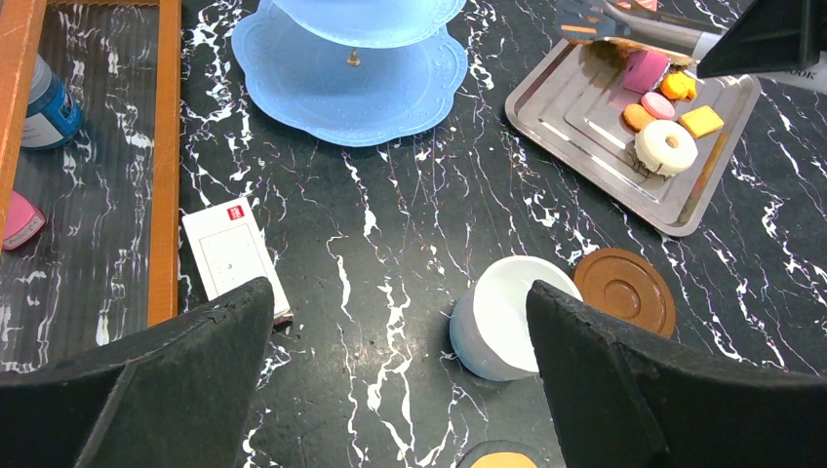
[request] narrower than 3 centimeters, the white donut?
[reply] No
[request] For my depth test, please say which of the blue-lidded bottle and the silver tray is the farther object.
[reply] The silver tray
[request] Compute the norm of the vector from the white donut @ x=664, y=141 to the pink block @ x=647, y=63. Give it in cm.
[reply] 11.8 centimeters
